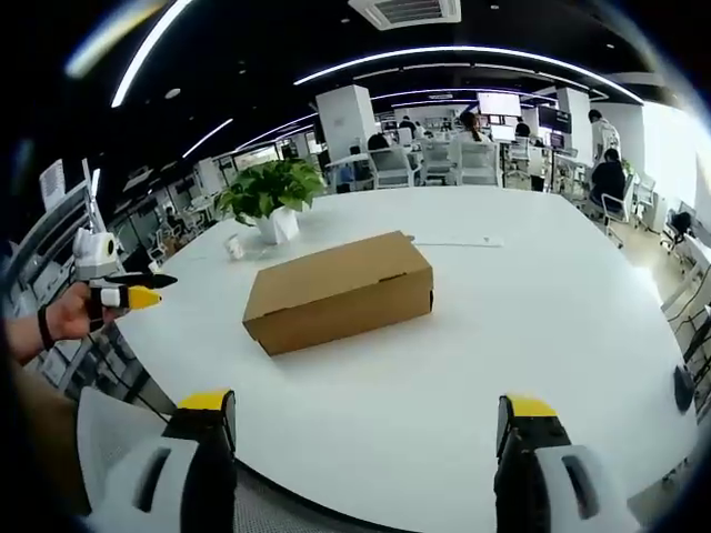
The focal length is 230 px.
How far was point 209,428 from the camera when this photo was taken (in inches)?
2.43

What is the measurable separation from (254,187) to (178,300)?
479 mm

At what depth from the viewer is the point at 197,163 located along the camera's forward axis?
4.603m

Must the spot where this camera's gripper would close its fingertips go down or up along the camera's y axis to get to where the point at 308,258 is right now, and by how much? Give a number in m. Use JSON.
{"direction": "up", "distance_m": 0.110}

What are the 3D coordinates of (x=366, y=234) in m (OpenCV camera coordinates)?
(0.002, -0.156, 0.690)

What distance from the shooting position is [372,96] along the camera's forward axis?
4873 mm

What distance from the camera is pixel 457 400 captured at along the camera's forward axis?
0.812 ft

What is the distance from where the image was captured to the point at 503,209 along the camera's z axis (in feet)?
2.253

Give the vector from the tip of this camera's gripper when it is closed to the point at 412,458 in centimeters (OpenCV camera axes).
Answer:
(4.0, 13.2, 7.5)

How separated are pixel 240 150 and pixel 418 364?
7305 millimetres

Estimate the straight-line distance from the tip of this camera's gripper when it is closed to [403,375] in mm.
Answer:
185

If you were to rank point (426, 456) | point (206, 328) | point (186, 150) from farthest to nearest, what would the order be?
point (186, 150) > point (206, 328) > point (426, 456)

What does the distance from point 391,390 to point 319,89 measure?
19.691 ft

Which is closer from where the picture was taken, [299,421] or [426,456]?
[426,456]

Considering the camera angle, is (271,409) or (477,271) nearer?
(271,409)

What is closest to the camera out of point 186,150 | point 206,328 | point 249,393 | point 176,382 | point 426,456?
point 426,456

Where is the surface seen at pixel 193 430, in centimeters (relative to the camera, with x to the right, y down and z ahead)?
(-6.3, 5.3, 5.6)

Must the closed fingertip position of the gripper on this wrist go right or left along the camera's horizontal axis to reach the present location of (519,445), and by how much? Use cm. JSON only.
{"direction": "right", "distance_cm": 4.1}

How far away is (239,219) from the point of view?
0.762 meters

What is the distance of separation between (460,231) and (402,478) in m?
0.590

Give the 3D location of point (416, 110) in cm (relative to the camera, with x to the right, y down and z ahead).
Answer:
(144.2, -504.2, 516.9)

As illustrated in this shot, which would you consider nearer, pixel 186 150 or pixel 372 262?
pixel 372 262

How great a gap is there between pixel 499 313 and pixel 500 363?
0.330 feet

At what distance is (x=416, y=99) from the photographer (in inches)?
193.81

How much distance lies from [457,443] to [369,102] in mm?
6343

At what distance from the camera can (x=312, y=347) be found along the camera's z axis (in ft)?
1.218

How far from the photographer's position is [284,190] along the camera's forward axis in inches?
27.08
